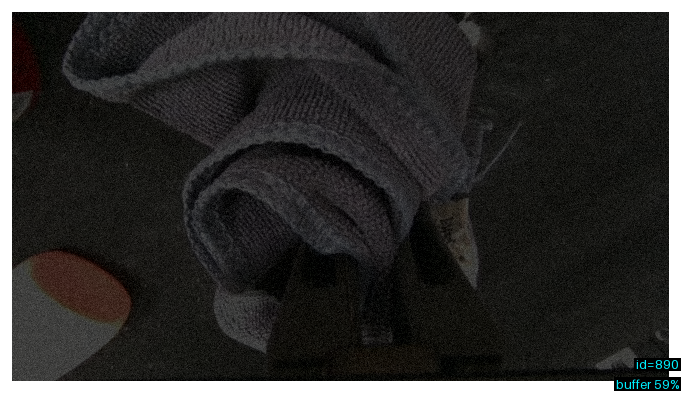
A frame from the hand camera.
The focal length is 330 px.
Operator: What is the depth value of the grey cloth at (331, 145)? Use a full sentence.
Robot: Looking through the camera, the grey cloth at (331, 145) is about 77 mm away.
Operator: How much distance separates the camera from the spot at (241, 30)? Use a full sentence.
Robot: The z-distance from the camera to the spot at (241, 30) is 75 mm.
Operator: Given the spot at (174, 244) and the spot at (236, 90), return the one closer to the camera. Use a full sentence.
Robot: For the spot at (174, 244) versus the spot at (236, 90), closer to the camera is the spot at (236, 90).
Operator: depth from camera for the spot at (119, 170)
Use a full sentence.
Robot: From the viewpoint of this photo, the spot at (119, 170) is 150 mm away.
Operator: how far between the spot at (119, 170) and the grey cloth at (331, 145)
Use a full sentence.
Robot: In the real scene, the spot at (119, 170) and the grey cloth at (331, 145) are separated by 122 mm, point to point.
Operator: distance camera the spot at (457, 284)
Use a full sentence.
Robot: The spot at (457, 284) is at a depth of 79 mm.
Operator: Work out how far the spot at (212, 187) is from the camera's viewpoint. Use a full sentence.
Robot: The camera is separated from the spot at (212, 187) by 83 mm.
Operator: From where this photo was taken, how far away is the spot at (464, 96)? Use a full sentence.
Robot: Looking through the camera, the spot at (464, 96) is about 92 mm away.
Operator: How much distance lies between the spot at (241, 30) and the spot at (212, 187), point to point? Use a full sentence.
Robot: A straight line from the spot at (241, 30) to the spot at (212, 187) would be 38 mm long.
